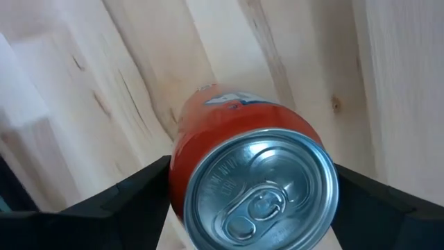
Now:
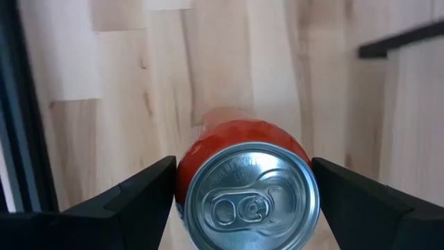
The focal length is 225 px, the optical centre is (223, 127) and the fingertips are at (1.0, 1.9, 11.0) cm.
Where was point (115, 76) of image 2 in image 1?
[56, 87]
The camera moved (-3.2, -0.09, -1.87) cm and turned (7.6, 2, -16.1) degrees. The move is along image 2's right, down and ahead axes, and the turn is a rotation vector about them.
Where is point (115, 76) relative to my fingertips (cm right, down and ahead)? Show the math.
In image 1: (56, 87)
Lens distortion: small
Without the rotation = (56, 87) rotated by (-7.6, -2, 16.1) degrees = (62, 71)
Parallax in x = 62 - 115 = -53 px
Pixels from centre = 62 - 223 = -161 px
Depth = (focal length * move right - pixels from centre * move ahead) / parallax = (225 * (-3.2) - (-161) * (-1.87)) / (-53) = (-720 - 301.07) / (-53) = -1021.07 / (-53) = 19.3 cm
Right of the camera = (x - centre x) * depth / focal length = (115 - 223) * 19.3 / 225 = -9.3 cm
Down from the camera = (y - centre y) * depth / focal length = (76 - 127) * 19.3 / 225 = -4.4 cm
Offset = (right, down, depth) - fingertips = (-9.3, -4.4, 19.3) - (1.0, 1.9, 11.0) = (-10.3, -6.3, 8.3) cm
Between the fingers? no
